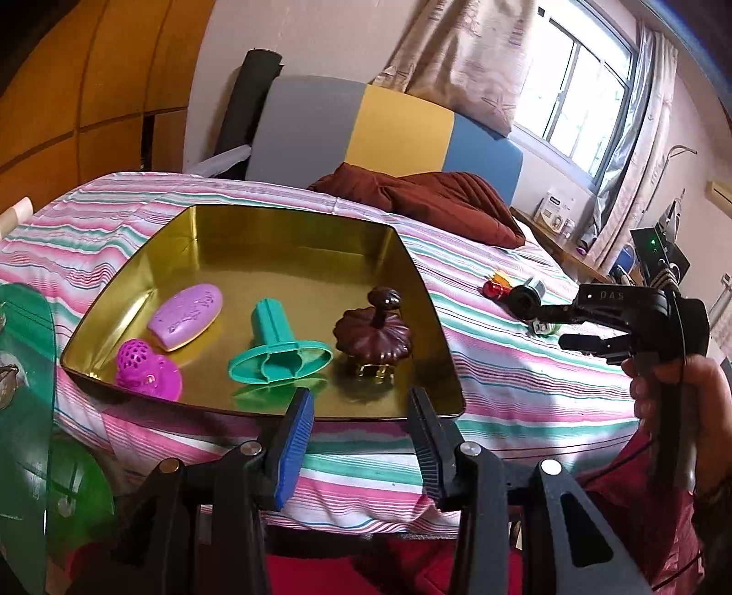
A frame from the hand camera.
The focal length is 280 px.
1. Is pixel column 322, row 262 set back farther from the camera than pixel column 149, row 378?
Yes.
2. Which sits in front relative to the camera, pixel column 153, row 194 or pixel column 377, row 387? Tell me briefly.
Pixel column 377, row 387 sits closer.
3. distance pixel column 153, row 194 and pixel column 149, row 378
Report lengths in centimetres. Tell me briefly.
About 49.1 centimetres.
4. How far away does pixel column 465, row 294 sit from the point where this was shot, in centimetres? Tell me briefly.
39.9 centimetres from the camera.
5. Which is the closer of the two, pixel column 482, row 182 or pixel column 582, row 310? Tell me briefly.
It's pixel column 582, row 310.
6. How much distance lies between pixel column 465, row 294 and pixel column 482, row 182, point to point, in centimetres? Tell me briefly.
52.1 centimetres
